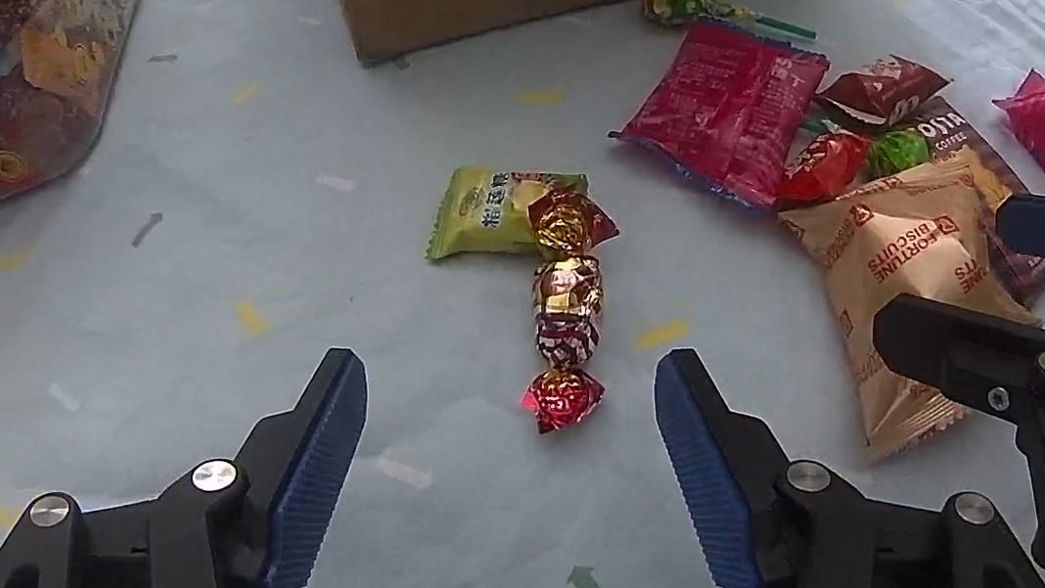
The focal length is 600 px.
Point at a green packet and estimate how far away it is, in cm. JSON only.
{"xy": [480, 214], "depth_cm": 16.4}
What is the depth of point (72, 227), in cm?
17.9
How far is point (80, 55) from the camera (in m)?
0.20
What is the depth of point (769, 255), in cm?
16.7
